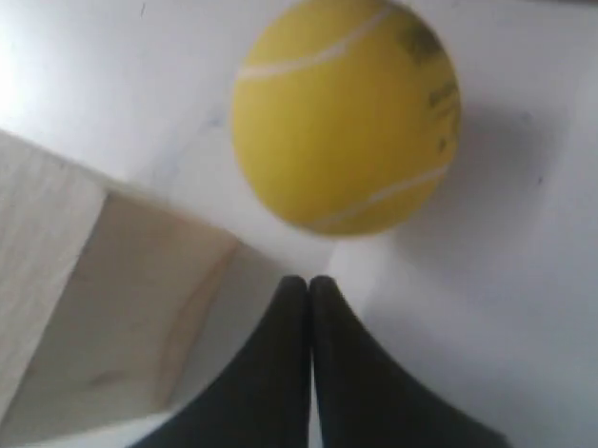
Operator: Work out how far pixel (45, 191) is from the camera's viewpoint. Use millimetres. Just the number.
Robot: 118
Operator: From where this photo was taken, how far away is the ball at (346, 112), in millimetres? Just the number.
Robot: 92
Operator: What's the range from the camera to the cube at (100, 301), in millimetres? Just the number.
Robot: 118
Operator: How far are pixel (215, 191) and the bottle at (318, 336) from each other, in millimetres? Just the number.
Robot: no bottle visible
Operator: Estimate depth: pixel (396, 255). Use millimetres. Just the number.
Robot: 146
